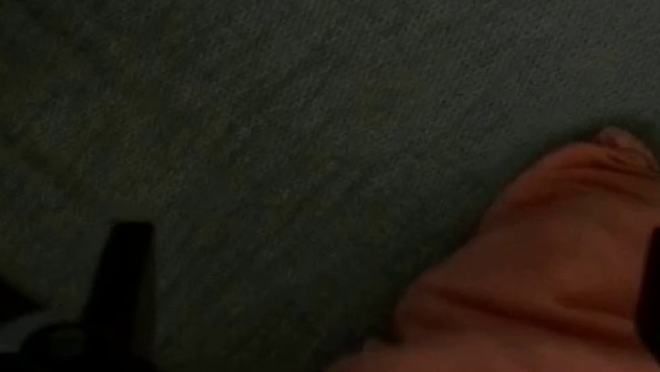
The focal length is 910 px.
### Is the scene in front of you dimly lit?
Yes, it's quite dark.

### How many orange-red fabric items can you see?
There is one orange-red fabric item in view.

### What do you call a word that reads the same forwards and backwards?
A palindrome

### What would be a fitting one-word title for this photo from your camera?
Dimness

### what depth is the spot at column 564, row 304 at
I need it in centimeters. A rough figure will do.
33

